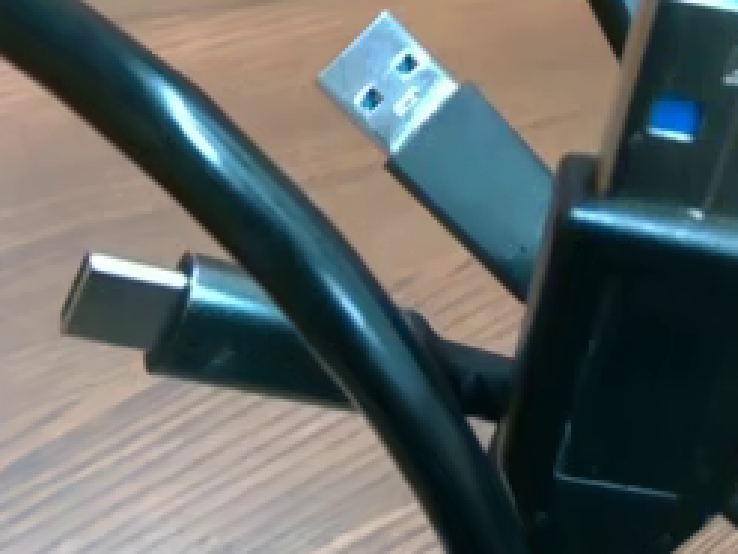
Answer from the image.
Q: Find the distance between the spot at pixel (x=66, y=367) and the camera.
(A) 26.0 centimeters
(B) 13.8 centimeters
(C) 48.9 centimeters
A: (C)
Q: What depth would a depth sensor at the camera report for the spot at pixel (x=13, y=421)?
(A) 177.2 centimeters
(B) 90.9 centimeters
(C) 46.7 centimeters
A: (C)
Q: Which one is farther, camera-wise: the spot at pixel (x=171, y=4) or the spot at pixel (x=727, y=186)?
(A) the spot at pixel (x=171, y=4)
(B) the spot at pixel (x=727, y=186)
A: (A)
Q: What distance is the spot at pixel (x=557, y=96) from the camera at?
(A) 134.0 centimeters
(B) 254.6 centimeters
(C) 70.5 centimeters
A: (C)
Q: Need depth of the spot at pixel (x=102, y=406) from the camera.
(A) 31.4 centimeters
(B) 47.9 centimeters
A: (B)
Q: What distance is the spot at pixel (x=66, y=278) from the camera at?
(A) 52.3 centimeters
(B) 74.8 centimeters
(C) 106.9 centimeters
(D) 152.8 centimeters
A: (A)
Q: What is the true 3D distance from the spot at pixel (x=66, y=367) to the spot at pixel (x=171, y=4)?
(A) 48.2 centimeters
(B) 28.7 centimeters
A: (B)
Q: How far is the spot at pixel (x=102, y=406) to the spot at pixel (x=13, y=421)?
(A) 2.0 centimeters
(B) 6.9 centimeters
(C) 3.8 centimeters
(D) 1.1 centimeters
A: (C)
